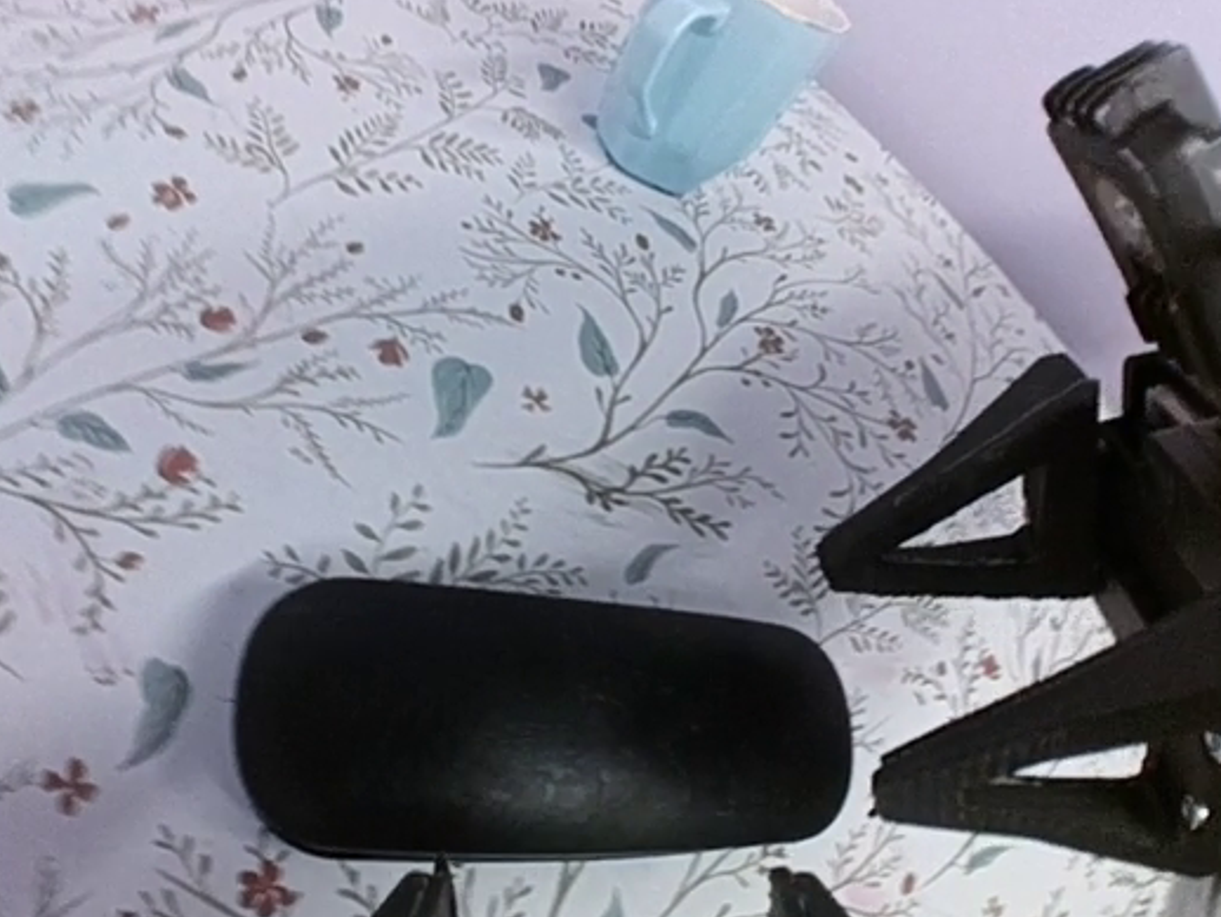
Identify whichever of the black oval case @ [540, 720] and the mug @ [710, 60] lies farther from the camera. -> mug
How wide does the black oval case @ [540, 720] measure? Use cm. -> 6.0
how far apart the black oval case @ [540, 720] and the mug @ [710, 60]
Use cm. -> 25.4
